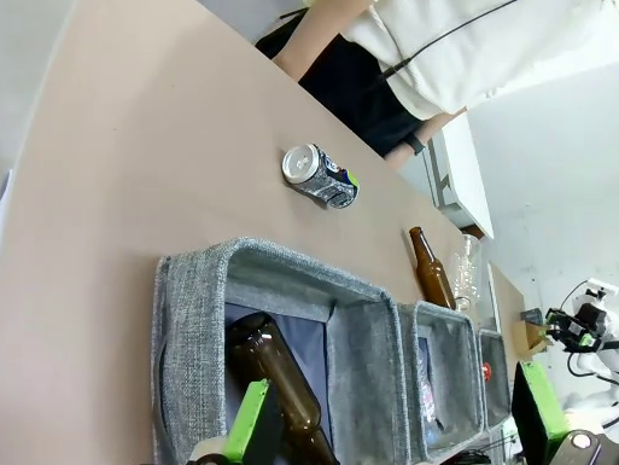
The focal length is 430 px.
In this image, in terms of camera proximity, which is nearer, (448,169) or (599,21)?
(599,21)

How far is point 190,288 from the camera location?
0.298m

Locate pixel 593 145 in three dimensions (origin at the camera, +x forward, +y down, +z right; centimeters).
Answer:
(299.5, -76.2, 229.3)

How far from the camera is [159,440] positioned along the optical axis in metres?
0.286

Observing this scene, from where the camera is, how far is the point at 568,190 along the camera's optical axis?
3270 millimetres

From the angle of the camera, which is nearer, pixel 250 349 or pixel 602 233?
pixel 250 349

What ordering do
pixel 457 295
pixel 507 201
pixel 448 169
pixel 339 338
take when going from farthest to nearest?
pixel 507 201 → pixel 448 169 → pixel 457 295 → pixel 339 338

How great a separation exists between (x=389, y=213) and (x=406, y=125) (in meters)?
0.203

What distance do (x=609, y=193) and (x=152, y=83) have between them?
150.32 inches

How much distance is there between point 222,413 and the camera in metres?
0.250

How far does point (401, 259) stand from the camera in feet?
2.667

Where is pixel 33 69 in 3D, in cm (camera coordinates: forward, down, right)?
(116.3, -54.7, -90.8)

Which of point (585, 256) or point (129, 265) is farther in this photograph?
point (585, 256)

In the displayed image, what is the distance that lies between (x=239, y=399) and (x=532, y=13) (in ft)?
2.478

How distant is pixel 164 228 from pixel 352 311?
261 mm

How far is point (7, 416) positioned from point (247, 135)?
38.0 centimetres

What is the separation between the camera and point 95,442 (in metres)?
0.251

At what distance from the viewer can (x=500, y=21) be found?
66.1 cm

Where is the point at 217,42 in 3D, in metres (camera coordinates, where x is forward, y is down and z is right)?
(0.486, -0.229, -0.112)

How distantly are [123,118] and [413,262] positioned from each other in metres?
0.649

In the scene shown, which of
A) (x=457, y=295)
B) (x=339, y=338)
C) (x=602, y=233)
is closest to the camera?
(x=339, y=338)

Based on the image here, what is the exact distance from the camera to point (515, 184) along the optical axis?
11.395 feet

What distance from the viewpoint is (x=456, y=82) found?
2.522ft
